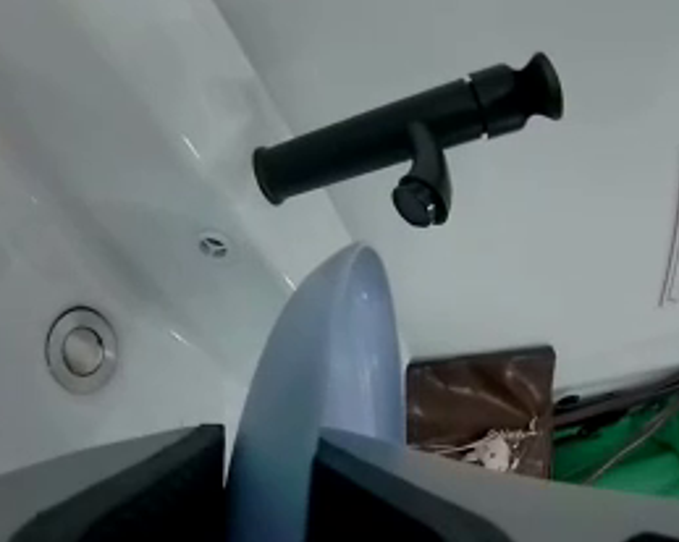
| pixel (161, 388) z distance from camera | 11.6 in |
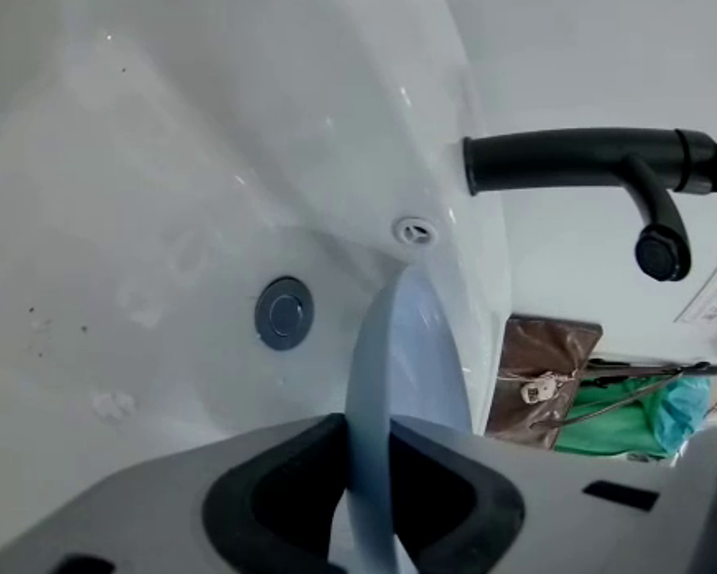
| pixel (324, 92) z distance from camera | 4.1 in |
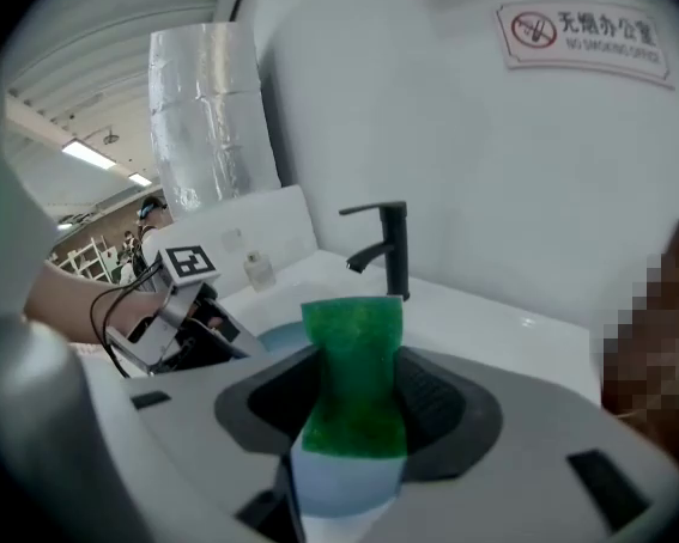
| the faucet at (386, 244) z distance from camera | 10.6 in |
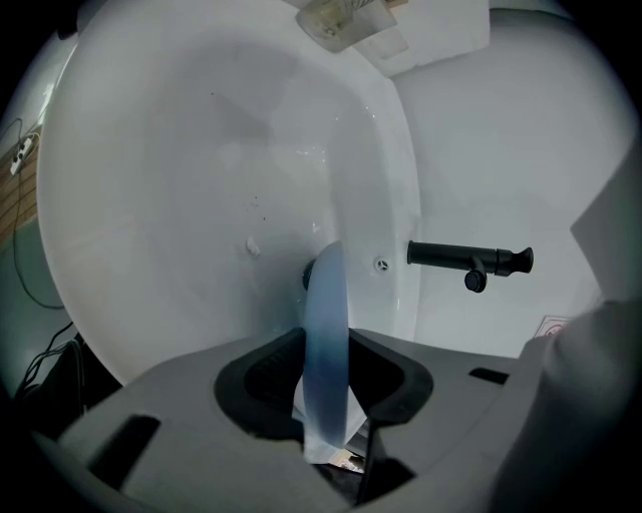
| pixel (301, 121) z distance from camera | 6.6 in |
